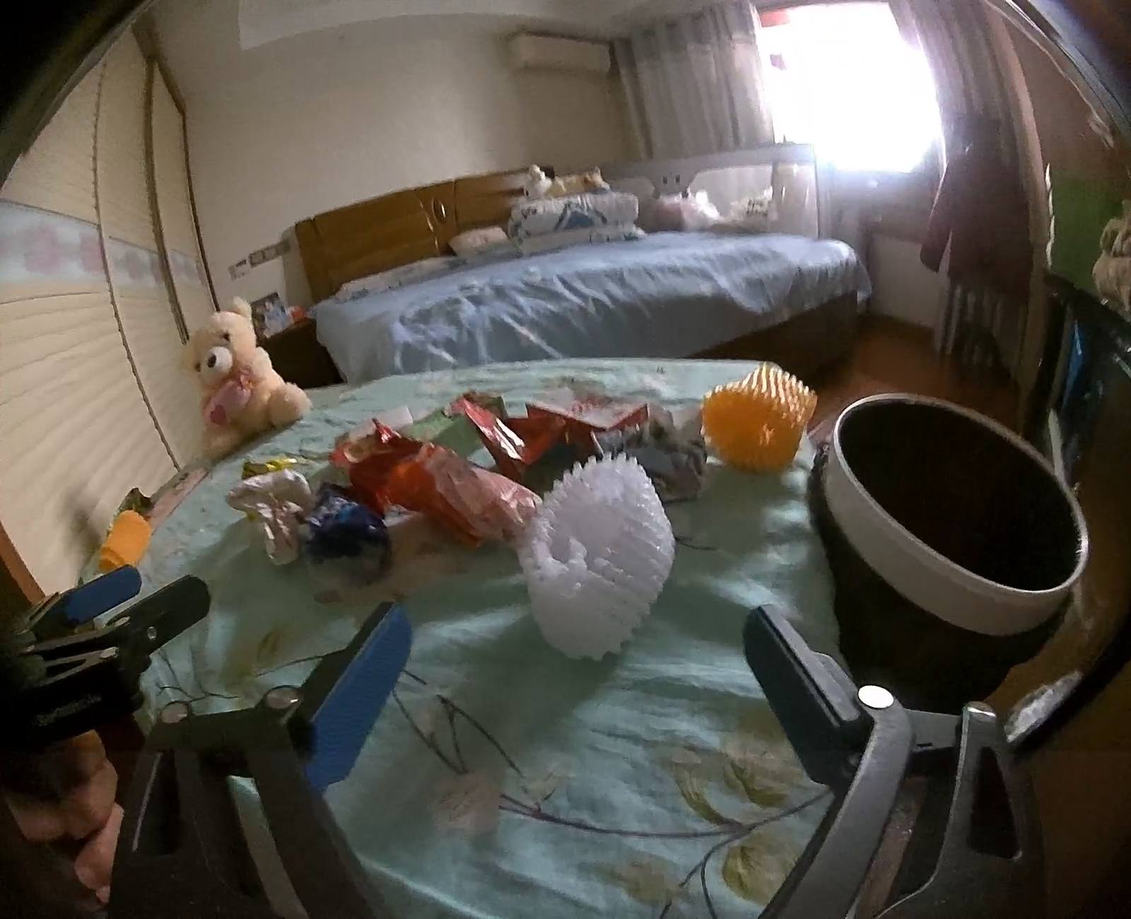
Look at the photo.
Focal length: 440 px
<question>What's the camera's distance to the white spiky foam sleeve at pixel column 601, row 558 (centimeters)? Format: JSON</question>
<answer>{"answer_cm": 16.4}</answer>
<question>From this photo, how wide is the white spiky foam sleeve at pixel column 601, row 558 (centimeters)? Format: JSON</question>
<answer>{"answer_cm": 6.2}</answer>
